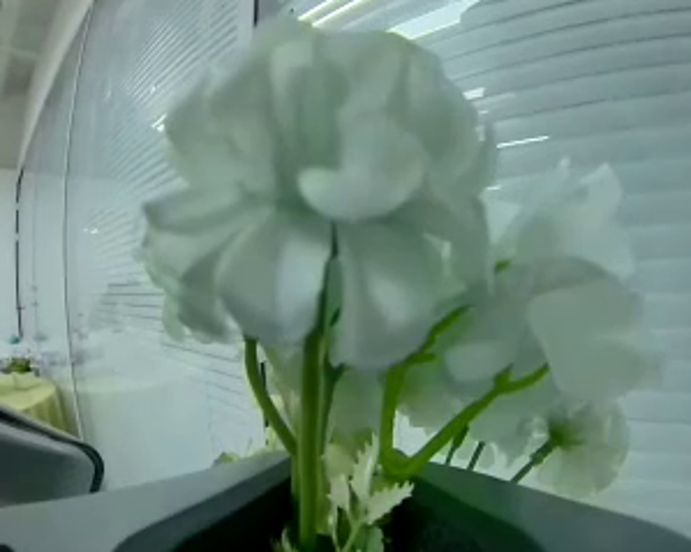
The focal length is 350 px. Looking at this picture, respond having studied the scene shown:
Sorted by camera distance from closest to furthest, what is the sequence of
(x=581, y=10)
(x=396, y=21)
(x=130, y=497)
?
(x=130, y=497)
(x=581, y=10)
(x=396, y=21)

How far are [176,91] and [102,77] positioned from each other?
608 millimetres

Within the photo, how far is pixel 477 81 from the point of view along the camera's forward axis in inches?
10.22

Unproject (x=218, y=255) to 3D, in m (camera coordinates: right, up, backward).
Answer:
(-0.028, 0.005, -0.075)

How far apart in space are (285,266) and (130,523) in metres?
0.061

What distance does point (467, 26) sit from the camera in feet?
0.856

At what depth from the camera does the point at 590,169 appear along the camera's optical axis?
21.2 centimetres

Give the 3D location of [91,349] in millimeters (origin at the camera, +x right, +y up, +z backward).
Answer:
(-743, -211, -878)

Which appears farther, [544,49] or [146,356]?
[146,356]

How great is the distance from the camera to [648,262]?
19.0 cm

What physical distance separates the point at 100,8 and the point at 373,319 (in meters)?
1.725

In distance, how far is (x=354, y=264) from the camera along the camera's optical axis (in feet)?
0.242

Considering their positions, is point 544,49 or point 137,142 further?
point 137,142

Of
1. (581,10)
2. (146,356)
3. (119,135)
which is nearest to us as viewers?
(581,10)

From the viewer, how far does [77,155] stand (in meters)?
0.976

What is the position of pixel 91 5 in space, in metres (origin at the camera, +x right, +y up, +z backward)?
(-1.118, 1.207, -1.123)

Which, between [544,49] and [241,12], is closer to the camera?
[544,49]

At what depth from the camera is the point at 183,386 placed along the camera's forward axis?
52.8 cm

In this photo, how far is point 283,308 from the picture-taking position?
0.234ft

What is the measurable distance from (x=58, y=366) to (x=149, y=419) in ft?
3.411

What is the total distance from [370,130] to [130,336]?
0.766 m

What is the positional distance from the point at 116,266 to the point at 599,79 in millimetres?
865

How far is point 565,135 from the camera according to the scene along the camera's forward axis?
0.222m
